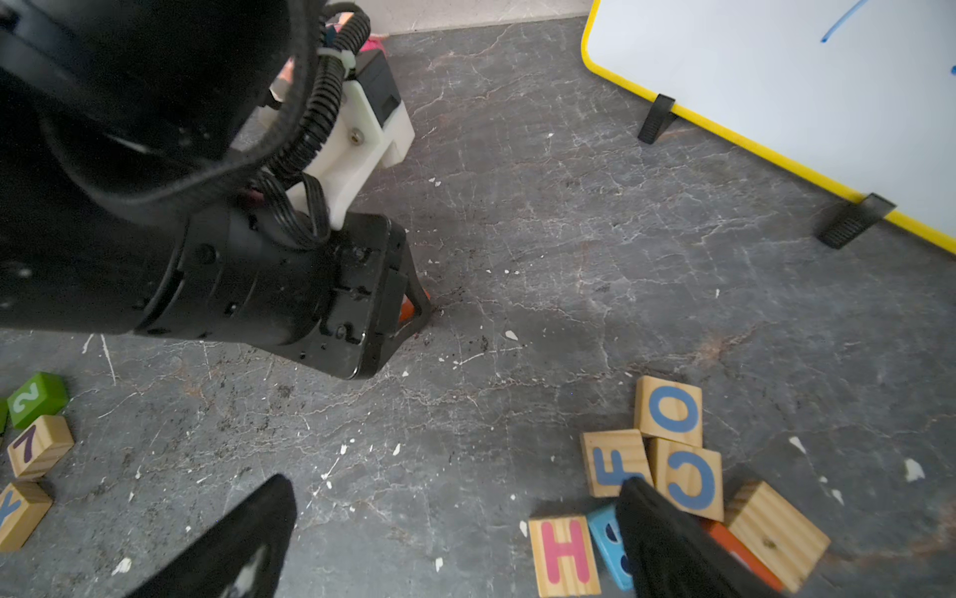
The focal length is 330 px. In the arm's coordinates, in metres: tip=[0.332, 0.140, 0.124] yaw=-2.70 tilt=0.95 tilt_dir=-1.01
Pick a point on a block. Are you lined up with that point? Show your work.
Block: at (784, 540)
Going straight down, the gripper lands at: (494, 486)
Gap right in the image ≈ 0.135 m
Gap up in the image ≈ -0.019 m
Image right, in the arm's axes = (cos(yaw), sin(yaw)) = (cos(-2.70), sin(-2.70)) = (-0.904, -0.427)
Image up, in the arm's axes = (-sin(yaw), cos(yaw)) = (0.427, -0.904)
Move = gap right × image right + gap up × image up = 0.135 × (-0.904, -0.427) + (-0.019) × (0.427, -0.904) = (-0.130, -0.040) m
Goal = tip + move = (0.332, 0.140) + (-0.130, -0.040) = (0.202, 0.100) m
Length of the move = √((-0.130)² + (-0.040)²) = 0.136 m
Lined up (within 0.02 m)? 0.136 ≥ 0.02, so no
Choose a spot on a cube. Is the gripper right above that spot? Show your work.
Cube: at (668, 409)
Going straight down, the gripper lands at: (494, 486)
Gap right in the image ≈ 0.099 m
Gap up in the image ≈ 0.035 m
Image right, in the arm's axes = (cos(yaw), sin(yaw)) = (cos(-2.70), sin(-2.70)) = (-0.904, -0.427)
Image up, in the arm's axes = (-sin(yaw), cos(yaw)) = (0.427, -0.904)
Move = gap right × image right + gap up × image up = 0.099 × (-0.904, -0.427) + 0.035 × (0.427, -0.904) = (-0.075, -0.074) m
Goal = tip + move = (0.332, 0.140) + (-0.075, -0.074) = (0.257, 0.066) m
Length of the move = √((-0.075)² + (-0.074)²) = 0.105 m
Lined up (within 0.02 m)? 0.105 ≥ 0.02, so no
